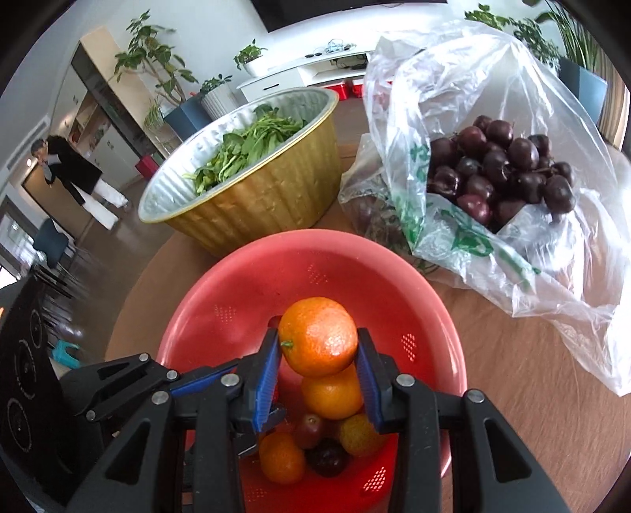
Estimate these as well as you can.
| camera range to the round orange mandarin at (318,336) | 9.7 centimeters |
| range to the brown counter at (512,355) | 12.0 centimeters |
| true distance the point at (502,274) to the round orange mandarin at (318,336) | 11.5 centimeters |
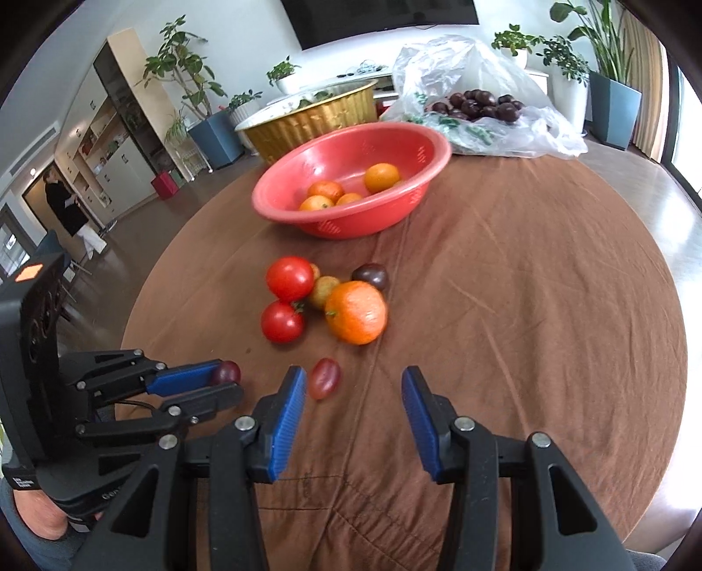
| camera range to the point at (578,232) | 17.6 centimeters |
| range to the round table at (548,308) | 15.1 centimeters |
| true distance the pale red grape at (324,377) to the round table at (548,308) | 15.8 centimeters |
